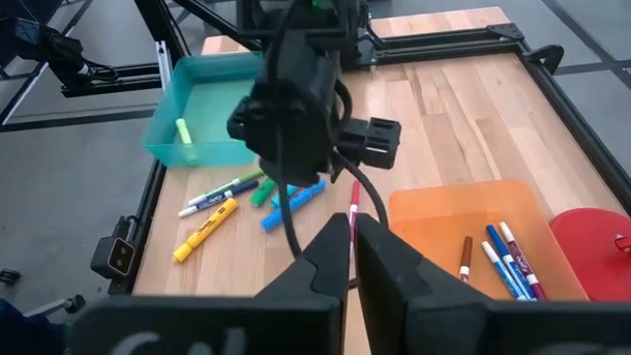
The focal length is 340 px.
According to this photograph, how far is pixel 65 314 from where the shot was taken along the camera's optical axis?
50.33 inches

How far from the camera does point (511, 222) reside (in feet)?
1.558

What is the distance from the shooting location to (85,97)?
224.3cm

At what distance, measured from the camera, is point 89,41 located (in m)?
2.661

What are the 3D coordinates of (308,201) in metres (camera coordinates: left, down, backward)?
(0.010, 0.038, -0.538)

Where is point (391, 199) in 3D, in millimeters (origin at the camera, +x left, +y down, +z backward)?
(-110, 31, -483)

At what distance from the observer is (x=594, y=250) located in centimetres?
41.9

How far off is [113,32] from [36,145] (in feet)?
3.942

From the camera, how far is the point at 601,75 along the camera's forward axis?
6.105ft

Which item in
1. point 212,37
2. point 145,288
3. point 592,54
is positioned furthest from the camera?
point 592,54

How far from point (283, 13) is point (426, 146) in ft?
1.352

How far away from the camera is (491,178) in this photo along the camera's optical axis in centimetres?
52.7

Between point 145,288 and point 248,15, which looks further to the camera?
point 145,288

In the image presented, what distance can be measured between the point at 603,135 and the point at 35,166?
297.3 centimetres

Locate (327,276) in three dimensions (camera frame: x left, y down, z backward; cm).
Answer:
(-0.2, 1.9, -6.6)

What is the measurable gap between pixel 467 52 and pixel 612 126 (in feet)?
4.815

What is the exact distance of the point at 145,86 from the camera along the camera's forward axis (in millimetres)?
775

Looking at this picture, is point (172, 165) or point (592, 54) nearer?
point (172, 165)

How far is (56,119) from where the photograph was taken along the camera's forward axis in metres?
2.126

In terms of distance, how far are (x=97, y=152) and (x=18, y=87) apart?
1.132 metres

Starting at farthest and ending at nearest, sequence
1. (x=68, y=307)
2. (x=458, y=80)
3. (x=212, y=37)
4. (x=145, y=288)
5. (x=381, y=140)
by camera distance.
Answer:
1. (x=68, y=307)
2. (x=212, y=37)
3. (x=458, y=80)
4. (x=145, y=288)
5. (x=381, y=140)

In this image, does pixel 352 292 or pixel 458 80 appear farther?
pixel 458 80

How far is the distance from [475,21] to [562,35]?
1.862 m
